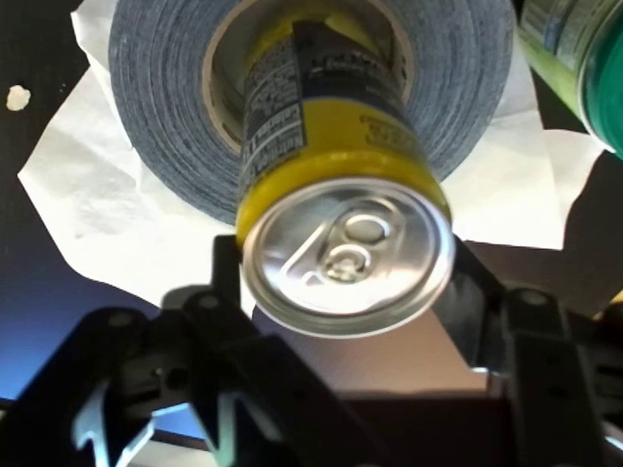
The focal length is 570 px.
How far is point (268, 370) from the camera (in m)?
0.093
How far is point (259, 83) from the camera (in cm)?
18.2
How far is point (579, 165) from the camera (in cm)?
28.8
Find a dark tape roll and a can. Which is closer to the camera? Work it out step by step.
Dark tape roll: at (169, 73), depth ≈ 22.4 cm
Can: at (355, 134), depth ≈ 13.8 cm
Depths: 13.8 < 22.4
Answer: can
